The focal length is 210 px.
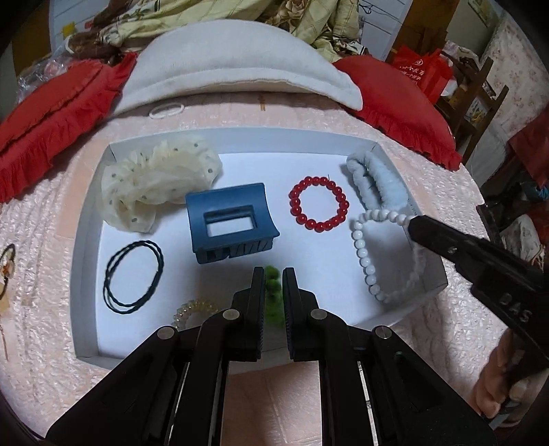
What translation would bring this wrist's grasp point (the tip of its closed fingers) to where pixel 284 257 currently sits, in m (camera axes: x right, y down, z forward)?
(0.011, -0.008, 0.046)

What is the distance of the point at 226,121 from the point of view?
25.3 centimetres

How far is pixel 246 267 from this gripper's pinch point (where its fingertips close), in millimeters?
41

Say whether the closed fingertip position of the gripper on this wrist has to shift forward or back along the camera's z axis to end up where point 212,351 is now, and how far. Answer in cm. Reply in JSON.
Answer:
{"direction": "back", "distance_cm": 7.4}

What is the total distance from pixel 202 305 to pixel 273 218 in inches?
3.86

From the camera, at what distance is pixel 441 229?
100 mm

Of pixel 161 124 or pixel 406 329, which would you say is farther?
pixel 161 124

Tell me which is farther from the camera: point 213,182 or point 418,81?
point 418,81

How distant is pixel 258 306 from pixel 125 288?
0.124 meters

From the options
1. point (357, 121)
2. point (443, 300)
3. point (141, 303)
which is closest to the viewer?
point (141, 303)

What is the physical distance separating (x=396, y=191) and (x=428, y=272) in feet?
0.328

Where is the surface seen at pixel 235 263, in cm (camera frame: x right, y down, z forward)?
(-2.9, 3.1, 16.6)

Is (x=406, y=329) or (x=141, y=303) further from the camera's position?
(x=406, y=329)

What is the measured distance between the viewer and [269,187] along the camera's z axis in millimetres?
211

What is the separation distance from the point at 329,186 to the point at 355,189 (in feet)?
0.125

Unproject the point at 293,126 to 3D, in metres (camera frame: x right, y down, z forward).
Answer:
(0.030, -0.139, 0.275)

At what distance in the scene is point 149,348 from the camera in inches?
2.14

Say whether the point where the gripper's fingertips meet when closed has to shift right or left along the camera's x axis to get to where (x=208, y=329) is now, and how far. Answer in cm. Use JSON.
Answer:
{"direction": "left", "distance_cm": 2.2}

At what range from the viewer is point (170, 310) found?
137 mm

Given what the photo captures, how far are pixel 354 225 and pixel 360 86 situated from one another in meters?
0.325

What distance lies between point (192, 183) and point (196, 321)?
0.336 feet

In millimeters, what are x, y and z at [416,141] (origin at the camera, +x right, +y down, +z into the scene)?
(292, -168, 330)

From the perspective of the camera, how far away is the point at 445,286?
158mm

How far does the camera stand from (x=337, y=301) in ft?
0.548

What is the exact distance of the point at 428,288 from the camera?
184mm

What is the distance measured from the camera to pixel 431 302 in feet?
0.598

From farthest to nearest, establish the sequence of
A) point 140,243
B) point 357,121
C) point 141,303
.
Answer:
1. point 357,121
2. point 140,243
3. point 141,303
